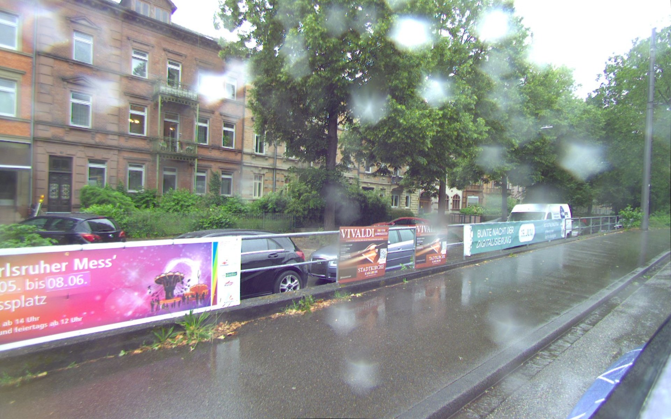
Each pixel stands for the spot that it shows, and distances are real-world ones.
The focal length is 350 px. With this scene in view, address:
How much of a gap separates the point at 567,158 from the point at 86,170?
3712 centimetres

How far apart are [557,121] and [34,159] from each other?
35.0 m

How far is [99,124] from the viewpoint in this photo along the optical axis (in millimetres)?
20982

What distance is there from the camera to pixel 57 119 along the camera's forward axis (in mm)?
19622

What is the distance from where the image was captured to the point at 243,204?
24.1 metres

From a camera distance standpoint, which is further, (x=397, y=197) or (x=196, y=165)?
(x=397, y=197)

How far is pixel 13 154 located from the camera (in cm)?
1741

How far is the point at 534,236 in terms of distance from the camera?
10862 millimetres

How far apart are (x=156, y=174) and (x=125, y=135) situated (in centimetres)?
302

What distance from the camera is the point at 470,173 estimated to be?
104ft

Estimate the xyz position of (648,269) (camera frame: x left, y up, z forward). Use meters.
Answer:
(-7.41, -1.44, 8.10)

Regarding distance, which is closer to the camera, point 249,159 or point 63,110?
point 63,110

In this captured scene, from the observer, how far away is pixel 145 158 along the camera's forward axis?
22768 mm

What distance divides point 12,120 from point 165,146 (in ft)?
24.4

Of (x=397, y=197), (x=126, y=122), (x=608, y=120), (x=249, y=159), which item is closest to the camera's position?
(x=126, y=122)

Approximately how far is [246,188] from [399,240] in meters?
20.2

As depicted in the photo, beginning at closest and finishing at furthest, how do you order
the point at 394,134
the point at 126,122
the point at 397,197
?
1. the point at 394,134
2. the point at 126,122
3. the point at 397,197

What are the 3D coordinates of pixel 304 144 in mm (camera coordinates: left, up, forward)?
(1258, 2815, 16524)

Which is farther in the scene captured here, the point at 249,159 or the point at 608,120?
the point at 608,120

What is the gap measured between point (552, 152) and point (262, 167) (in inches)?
969

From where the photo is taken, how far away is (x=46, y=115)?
758 inches

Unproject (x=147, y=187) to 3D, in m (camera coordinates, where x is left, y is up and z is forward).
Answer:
(11.97, 1.14, 22.67)

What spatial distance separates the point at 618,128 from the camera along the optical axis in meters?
31.8
